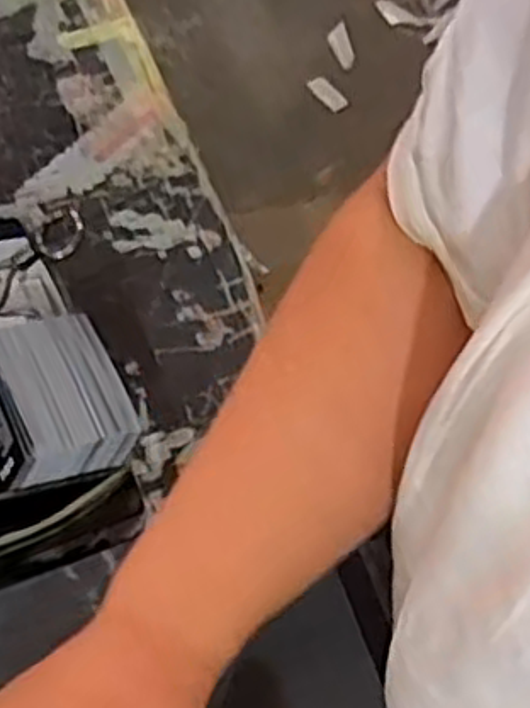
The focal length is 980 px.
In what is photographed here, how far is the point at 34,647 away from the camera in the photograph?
0.51m

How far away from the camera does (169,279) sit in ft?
2.25

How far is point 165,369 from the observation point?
647 millimetres

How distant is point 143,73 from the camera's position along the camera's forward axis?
797 millimetres

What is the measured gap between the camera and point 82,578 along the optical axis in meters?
0.53

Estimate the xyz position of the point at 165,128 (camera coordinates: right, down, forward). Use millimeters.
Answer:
(-72, -163, 772)

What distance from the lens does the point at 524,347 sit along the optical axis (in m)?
0.26

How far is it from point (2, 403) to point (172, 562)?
7.18 inches

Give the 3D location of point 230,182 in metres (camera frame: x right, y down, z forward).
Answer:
(-0.058, -0.296, 1.829)

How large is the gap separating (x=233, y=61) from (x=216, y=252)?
1.46m

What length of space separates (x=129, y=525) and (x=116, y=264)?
0.645 ft

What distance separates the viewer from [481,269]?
0.35 meters

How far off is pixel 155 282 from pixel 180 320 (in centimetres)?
3.2

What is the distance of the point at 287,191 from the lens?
1.83 m

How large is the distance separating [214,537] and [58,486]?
0.547 feet

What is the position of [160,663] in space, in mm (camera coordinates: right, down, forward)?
(-42, 123, 379)

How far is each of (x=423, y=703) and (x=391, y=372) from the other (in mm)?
129

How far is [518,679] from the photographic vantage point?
0.28 m
